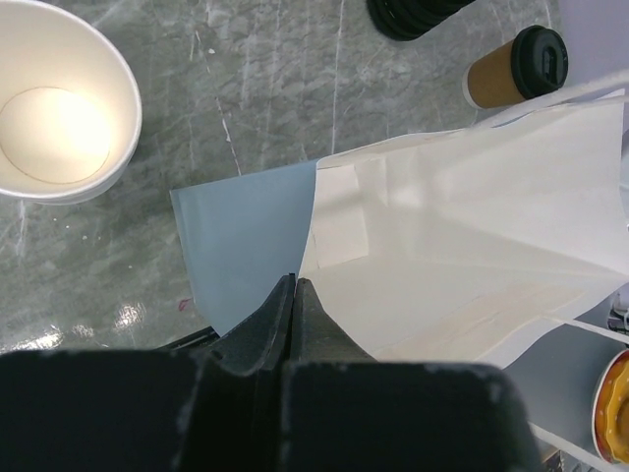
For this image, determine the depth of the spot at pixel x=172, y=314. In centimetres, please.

The depth is 36.3 cm.

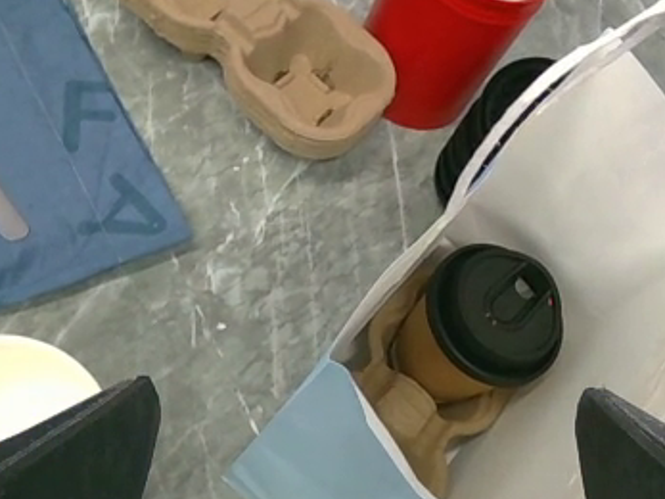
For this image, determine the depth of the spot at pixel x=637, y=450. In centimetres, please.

The depth is 10.8 cm.

